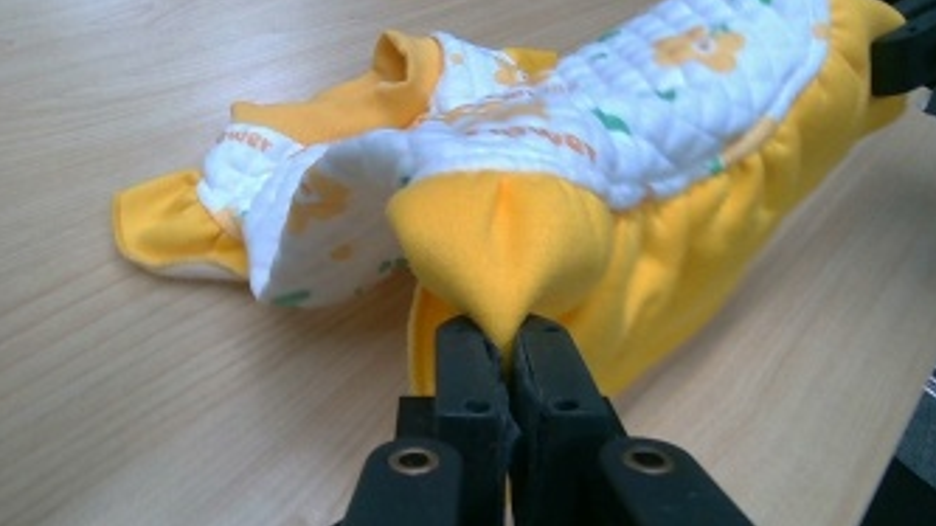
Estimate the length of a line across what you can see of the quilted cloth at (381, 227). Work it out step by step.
True size: about 25.2 cm
Endpoints: (134, 261), (830, 166)
Size in the image = sqrt((830 - 134)^2 + (261 - 166)^2) = 702 px
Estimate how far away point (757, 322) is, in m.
0.270
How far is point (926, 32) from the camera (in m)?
0.209
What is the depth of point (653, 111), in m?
0.178
